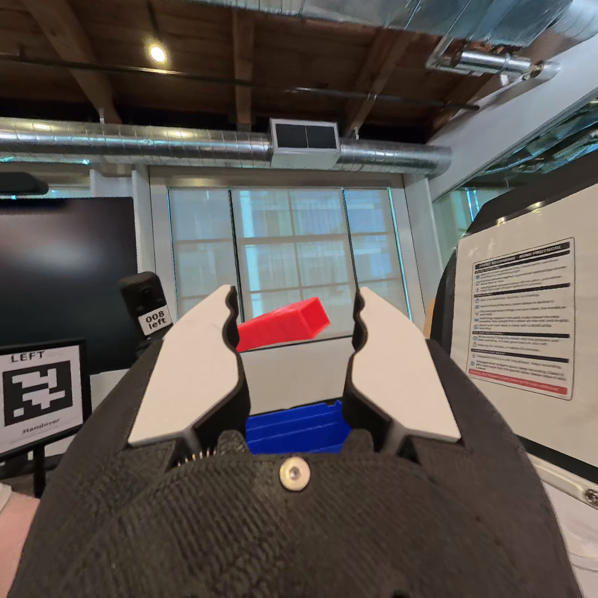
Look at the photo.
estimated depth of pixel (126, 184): 2.632 m
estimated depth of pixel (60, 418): 0.792 m
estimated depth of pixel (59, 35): 1.738 m
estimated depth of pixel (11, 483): 1.785 m
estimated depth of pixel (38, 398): 0.755 m
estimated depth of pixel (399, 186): 3.636 m
